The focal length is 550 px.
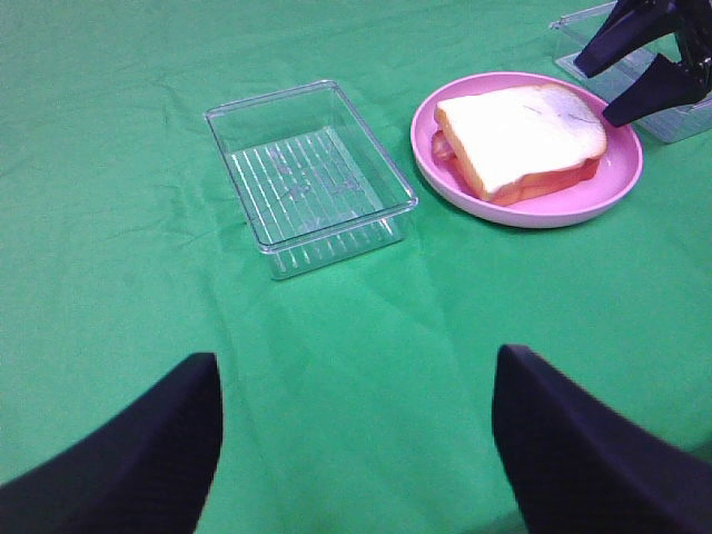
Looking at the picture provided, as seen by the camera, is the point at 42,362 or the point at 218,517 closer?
the point at 218,517

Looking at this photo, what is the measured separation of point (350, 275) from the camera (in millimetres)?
450

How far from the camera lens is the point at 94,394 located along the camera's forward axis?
0.384 meters

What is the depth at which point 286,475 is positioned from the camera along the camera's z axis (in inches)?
13.70

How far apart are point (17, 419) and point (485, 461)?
1.022ft

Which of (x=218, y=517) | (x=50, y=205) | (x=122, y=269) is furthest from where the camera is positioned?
(x=50, y=205)

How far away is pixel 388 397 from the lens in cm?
38.2

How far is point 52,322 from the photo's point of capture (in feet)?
1.386

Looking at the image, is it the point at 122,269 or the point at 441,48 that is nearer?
the point at 122,269

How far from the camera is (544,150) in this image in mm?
506

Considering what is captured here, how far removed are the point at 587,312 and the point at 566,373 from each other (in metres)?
0.060

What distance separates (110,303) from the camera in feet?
1.423

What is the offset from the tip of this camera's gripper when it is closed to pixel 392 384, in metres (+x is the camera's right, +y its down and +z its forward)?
(0.027, 0.068, 0.267)

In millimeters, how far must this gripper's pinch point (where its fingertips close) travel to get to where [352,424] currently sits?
265

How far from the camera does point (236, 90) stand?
62.2 centimetres

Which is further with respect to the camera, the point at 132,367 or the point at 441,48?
the point at 441,48

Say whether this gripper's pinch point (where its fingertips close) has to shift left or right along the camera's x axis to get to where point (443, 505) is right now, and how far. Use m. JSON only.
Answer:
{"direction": "right", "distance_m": 0.055}

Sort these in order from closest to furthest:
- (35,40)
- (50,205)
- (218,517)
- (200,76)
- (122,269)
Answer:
(218,517)
(122,269)
(50,205)
(200,76)
(35,40)

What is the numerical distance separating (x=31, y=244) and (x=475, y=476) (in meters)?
0.401

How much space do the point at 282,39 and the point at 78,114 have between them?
25.7cm

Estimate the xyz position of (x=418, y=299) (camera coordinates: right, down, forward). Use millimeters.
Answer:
(52, 46, 435)

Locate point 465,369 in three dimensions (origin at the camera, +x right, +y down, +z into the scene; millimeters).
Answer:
(81, 92, 396)

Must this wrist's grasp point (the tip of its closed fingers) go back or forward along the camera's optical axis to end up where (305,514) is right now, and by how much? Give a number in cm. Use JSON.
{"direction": "forward", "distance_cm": 21.3}

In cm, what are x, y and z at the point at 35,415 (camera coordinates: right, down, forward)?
(-21.5, 11.7, 37.4)

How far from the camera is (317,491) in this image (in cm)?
34.2

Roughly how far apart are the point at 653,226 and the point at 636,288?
0.077 metres

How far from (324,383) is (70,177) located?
32.8cm
